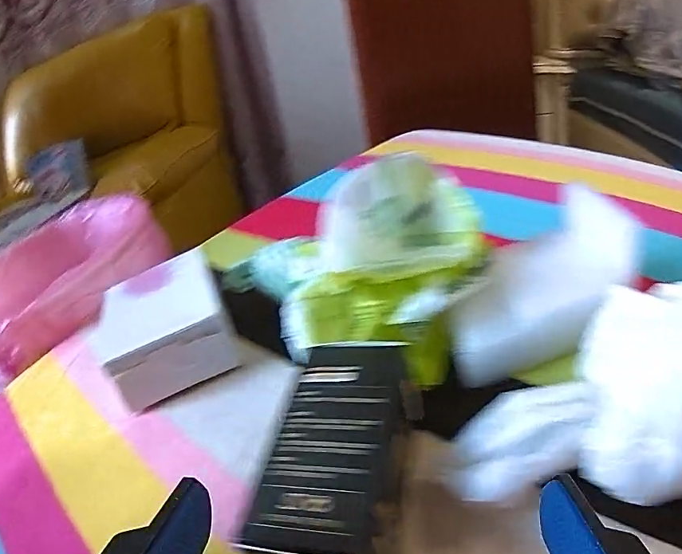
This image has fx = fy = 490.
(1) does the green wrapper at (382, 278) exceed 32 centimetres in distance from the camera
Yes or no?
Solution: No.
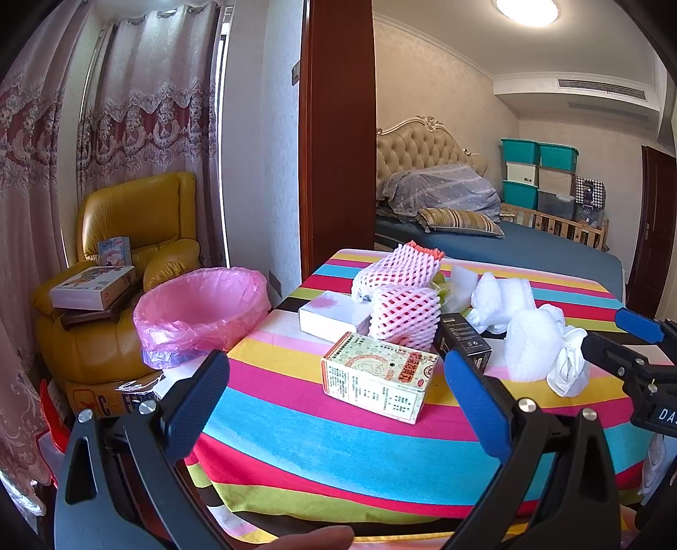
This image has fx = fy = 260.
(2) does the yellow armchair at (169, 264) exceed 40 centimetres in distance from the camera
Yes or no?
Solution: Yes.
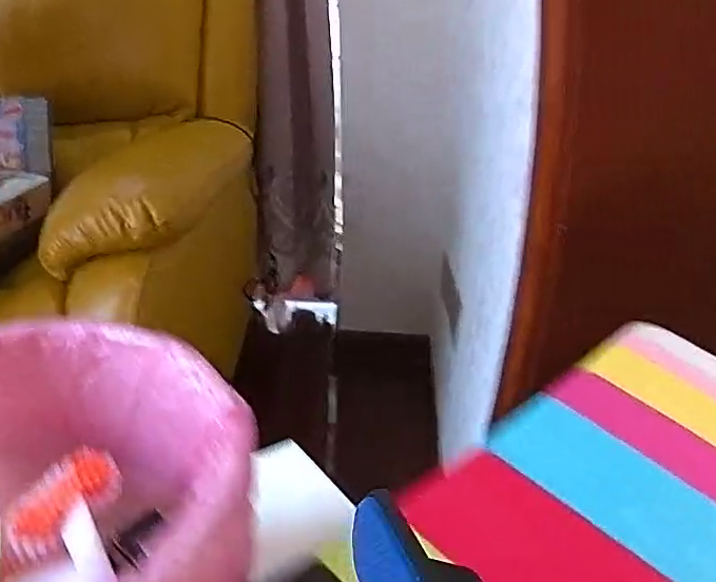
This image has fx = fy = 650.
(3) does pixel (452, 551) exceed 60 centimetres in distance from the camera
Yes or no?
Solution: No.
